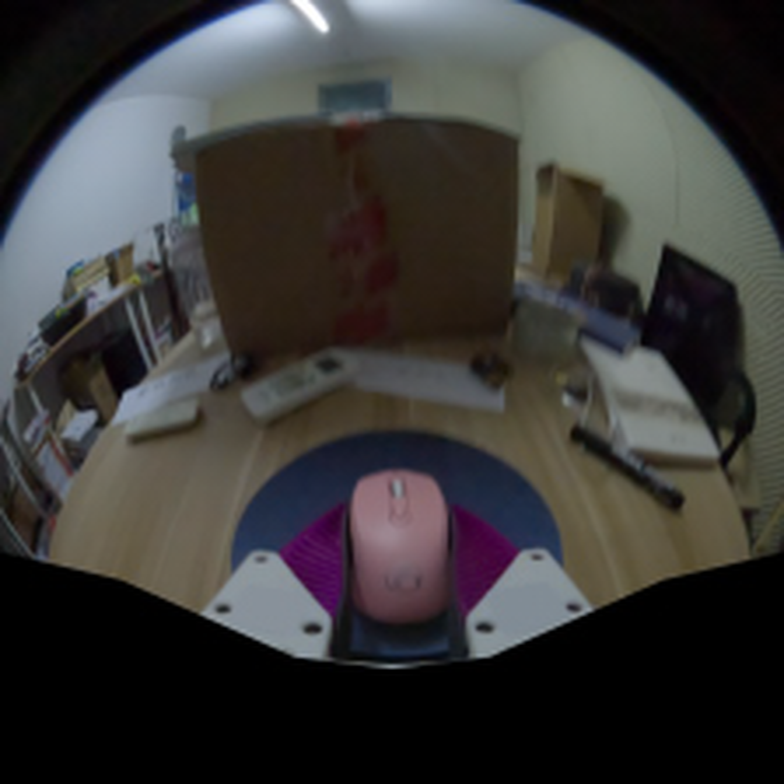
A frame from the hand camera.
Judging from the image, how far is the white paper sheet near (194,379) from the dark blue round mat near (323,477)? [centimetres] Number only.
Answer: 27.9
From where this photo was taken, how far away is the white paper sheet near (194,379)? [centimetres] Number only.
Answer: 36.9
